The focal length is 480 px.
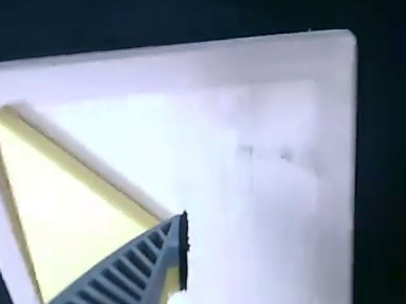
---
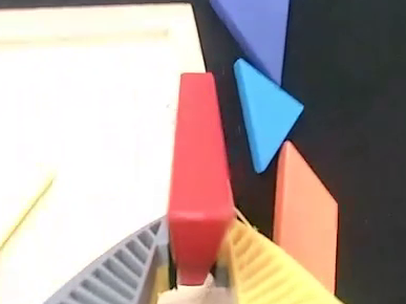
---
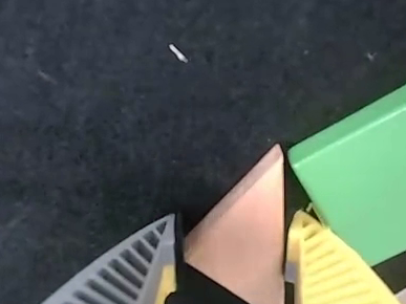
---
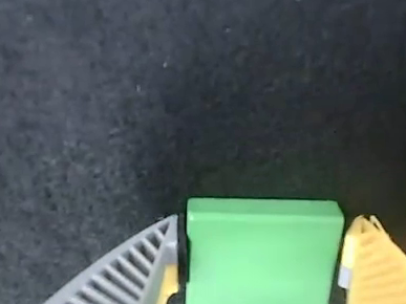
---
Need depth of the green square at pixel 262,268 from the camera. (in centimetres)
Around 10.9 centimeters.
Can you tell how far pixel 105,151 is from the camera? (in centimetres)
Around 9.9 centimeters.
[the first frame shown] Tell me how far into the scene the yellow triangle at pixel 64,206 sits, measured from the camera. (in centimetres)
Around 15.6 centimeters.
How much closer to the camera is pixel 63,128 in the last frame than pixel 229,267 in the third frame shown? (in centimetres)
2.1 centimeters.
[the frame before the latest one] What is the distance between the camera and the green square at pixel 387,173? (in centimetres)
Around 10.6 centimeters.
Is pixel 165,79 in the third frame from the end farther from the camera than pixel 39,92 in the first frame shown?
Yes.
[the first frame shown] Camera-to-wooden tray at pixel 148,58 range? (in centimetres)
Around 13.5 centimeters.
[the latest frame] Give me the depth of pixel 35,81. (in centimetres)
Around 9.2 centimeters.
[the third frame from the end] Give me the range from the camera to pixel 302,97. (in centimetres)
Around 21.3 centimeters.
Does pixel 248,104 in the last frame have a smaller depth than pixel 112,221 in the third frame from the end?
Yes.
